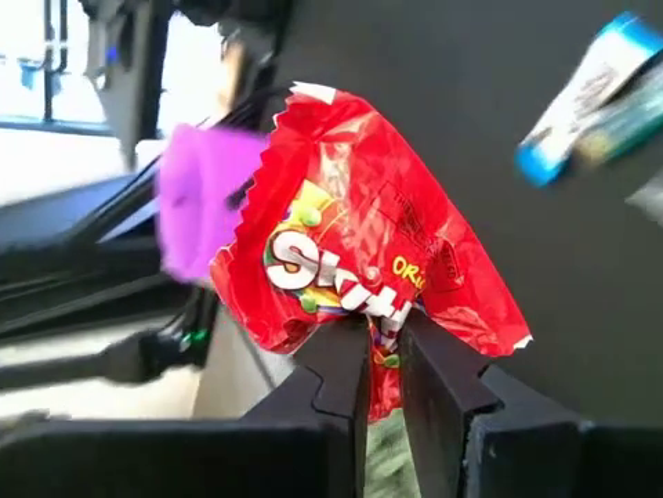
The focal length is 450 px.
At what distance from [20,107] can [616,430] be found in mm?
3687

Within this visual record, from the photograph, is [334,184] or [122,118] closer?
[334,184]

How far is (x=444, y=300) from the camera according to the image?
0.343 ft

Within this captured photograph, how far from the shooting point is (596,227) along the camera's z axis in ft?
0.884

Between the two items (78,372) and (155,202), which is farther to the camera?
(78,372)

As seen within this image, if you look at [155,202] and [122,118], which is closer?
[155,202]

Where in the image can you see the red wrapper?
(376,325)

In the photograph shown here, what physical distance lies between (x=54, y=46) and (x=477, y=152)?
322.3 centimetres

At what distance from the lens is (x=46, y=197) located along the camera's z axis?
305.2 cm

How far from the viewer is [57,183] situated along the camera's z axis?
10.191 ft

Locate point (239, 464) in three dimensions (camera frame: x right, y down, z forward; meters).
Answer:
(-0.007, 0.017, 0.035)

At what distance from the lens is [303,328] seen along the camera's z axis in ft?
0.320

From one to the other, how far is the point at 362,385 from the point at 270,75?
1.894 feet

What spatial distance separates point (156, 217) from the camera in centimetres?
64.4

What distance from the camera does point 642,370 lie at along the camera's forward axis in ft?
0.828

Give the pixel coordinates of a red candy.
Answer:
(358, 263)

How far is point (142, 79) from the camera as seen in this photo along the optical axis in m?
0.915

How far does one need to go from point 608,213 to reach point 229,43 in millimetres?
575

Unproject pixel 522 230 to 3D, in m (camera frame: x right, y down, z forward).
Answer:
(0.135, -0.013, 0.310)
